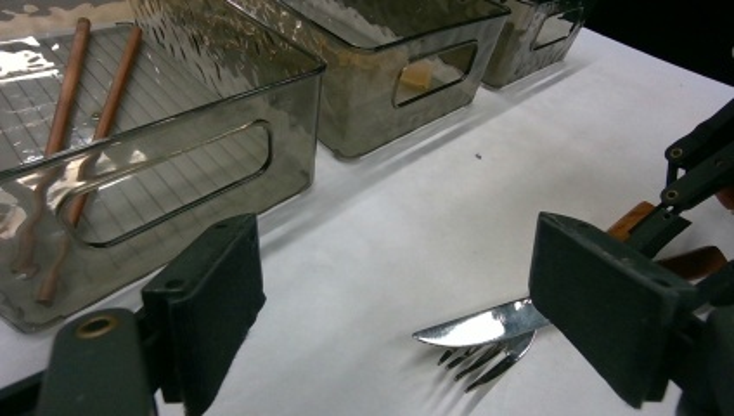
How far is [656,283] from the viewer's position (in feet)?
0.21

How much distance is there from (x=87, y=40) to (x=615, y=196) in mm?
413

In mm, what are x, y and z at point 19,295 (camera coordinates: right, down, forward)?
(-124, 31, 134)

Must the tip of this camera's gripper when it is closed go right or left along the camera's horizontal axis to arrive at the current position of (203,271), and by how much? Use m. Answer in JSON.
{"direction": "left", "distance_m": 0.040}

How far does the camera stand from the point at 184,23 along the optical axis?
10.24 inches

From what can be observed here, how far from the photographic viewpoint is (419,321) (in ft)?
0.58

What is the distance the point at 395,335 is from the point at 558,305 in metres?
0.10

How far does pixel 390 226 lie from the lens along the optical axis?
0.21m

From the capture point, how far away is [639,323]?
0.07m

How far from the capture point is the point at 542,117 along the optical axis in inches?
12.83

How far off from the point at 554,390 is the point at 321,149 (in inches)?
7.34

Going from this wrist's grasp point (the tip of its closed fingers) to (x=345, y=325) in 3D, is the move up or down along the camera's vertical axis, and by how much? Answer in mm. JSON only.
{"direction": "down", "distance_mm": 45}

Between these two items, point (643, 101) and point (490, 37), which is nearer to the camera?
point (490, 37)

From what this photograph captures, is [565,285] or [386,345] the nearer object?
[565,285]

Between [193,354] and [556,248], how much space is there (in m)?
0.08

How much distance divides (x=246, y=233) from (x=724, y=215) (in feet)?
1.10

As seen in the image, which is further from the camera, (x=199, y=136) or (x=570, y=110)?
(x=570, y=110)

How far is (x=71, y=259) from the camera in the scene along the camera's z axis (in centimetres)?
13.7

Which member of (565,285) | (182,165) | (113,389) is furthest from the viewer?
(182,165)

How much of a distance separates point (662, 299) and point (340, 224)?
0.16 metres

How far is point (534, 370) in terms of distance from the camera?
169 mm

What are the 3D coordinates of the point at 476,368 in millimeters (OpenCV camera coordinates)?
(48, 70, 165)

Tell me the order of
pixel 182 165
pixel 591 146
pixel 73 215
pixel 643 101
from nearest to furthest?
pixel 73 215, pixel 182 165, pixel 591 146, pixel 643 101

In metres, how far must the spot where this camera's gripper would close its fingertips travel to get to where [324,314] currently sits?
0.08

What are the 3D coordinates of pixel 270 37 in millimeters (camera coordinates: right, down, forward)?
(-50, -89, 195)

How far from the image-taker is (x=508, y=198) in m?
0.25

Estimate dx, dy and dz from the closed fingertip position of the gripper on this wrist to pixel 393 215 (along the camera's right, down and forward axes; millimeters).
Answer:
(6, -3, 108)
